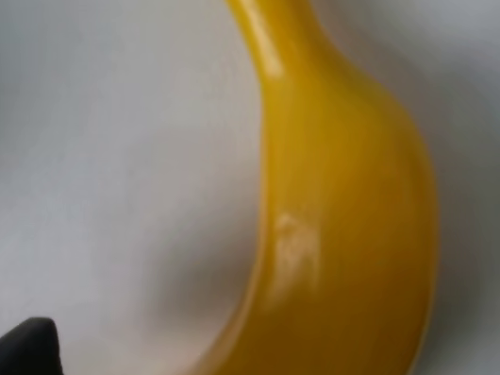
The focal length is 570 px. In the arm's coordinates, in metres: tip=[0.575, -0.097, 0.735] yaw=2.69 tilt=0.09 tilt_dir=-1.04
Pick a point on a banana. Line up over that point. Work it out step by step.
Banana: pixel (356, 246)
Where the gripper would land: (280, 338)
Gap right in the picture: about 0.014 m
Gap up in the picture: about 0.021 m
Picture right, in the arm's axes = (cos(yaw), sin(yaw)) = (cos(2.69), sin(2.69)) = (-0.900, 0.436)
Picture up, in the arm's axes = (-sin(yaw), cos(yaw)) = (-0.436, -0.900)
Move = gap right * picture right + gap up * picture up = 0.014 * (-0.900, 0.436) + 0.021 * (-0.436, -0.900) = (-0.022, -0.013) m
Goal = tip + move = (0.575, -0.097) + (-0.022, -0.013) = (0.553, -0.110) m
Length of the move = sqrt((-0.022)^2 + (-0.013)^2) = 0.026 m
Lined up before moving (within 0.02 m)? 0.026 >= 0.02, so no
